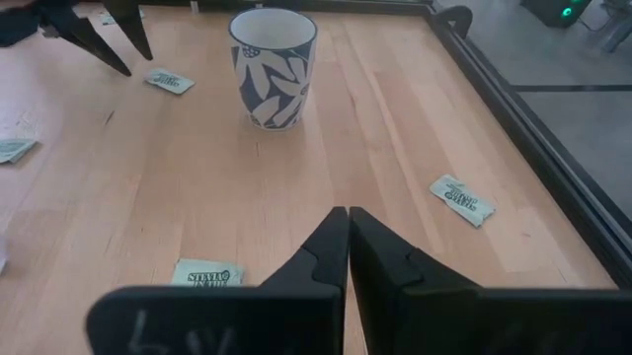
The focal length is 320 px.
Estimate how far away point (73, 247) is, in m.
0.260
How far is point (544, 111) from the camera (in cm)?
206.1
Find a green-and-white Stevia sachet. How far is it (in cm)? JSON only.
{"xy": [448, 188], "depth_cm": 34.1}
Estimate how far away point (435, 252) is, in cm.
29.0
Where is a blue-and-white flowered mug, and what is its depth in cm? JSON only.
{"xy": [273, 33], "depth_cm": 33.6}
